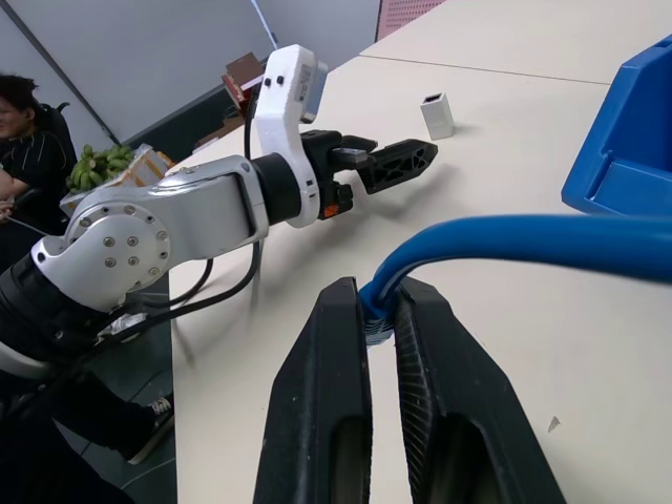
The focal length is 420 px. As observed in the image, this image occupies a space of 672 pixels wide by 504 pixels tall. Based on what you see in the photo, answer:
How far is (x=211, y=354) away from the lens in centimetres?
27.7

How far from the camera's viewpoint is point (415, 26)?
65.7 centimetres

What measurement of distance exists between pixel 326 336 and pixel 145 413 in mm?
1263

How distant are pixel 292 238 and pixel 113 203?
5.68 inches

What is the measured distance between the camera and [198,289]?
346mm

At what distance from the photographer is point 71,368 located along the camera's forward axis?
251 mm

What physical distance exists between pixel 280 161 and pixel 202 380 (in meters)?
0.150

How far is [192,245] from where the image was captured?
251mm

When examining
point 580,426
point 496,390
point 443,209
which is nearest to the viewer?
point 496,390

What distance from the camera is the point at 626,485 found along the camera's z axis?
5.29 inches

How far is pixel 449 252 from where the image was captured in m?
0.061

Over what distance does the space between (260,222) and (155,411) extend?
1106mm

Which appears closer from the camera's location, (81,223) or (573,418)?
(573,418)

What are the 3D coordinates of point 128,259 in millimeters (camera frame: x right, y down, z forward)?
(-115, 2, 231)

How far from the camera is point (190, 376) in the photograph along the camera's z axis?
0.885 feet

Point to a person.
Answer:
(26, 105)

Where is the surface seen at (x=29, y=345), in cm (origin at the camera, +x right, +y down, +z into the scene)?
(-17.2, 5.1, 23.0)

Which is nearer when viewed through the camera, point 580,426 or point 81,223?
point 580,426
